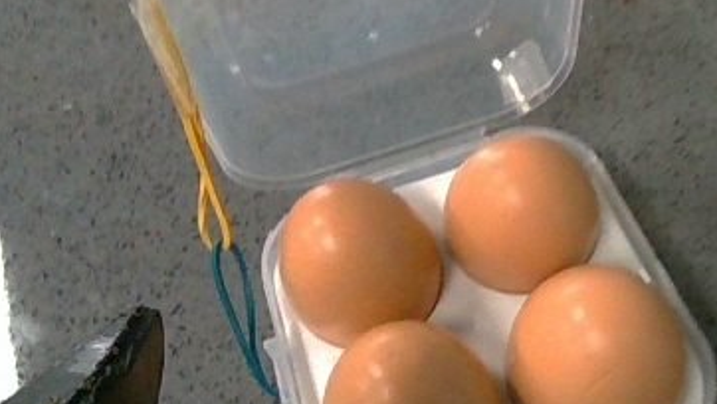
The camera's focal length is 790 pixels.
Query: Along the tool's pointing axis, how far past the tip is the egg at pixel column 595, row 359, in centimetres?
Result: 5 cm
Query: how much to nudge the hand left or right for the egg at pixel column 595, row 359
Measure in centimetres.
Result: 3 cm to the right
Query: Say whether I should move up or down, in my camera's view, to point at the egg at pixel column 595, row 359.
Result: down
